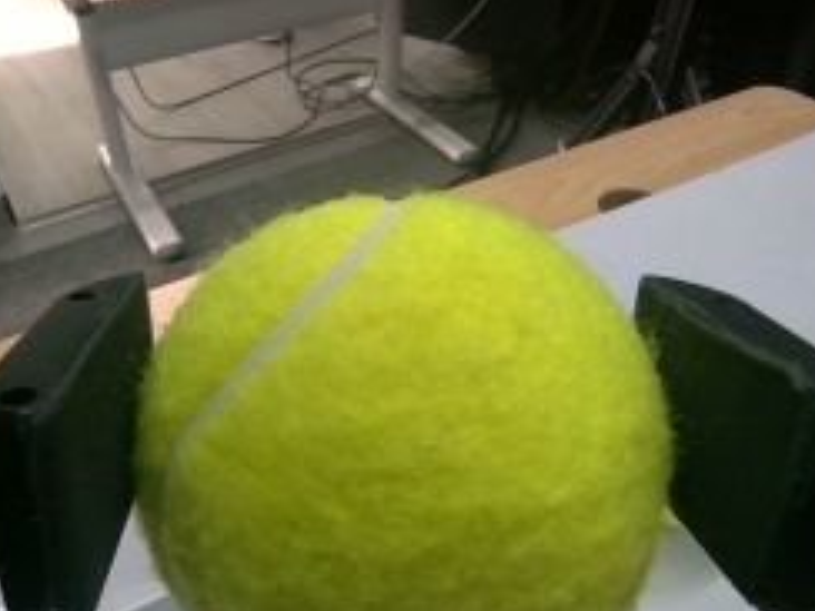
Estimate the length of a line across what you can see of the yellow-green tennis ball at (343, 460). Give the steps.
Actual size ~ 6.7 cm
Opposite edges: (141, 460), (669, 460)
Size in the image = 669 - 141 = 528 px
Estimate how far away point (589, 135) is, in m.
1.538
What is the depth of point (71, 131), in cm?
201.7
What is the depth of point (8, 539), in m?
0.080
